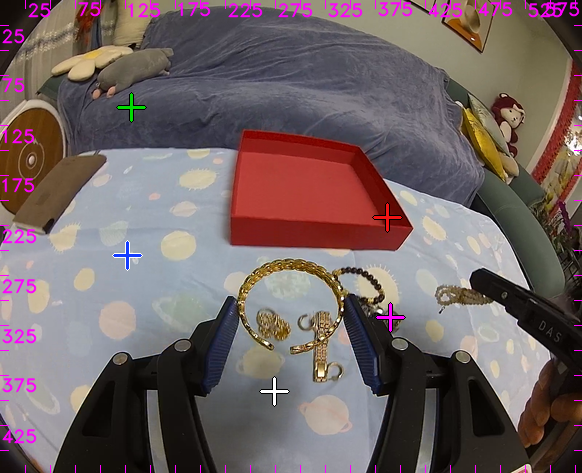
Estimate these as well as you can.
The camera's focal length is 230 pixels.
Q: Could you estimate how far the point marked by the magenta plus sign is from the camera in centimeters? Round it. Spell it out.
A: Twenty-four centimetres
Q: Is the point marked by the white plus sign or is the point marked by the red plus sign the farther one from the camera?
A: The point marked by the red plus sign
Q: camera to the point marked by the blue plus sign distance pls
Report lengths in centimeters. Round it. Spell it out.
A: Twenty-two centimetres
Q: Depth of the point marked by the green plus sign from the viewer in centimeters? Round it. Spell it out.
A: Sixty-three centimetres
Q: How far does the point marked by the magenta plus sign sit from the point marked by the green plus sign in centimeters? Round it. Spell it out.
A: One hundred five centimetres
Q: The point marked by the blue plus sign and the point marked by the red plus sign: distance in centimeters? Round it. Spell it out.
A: Thirty-eight centimetres
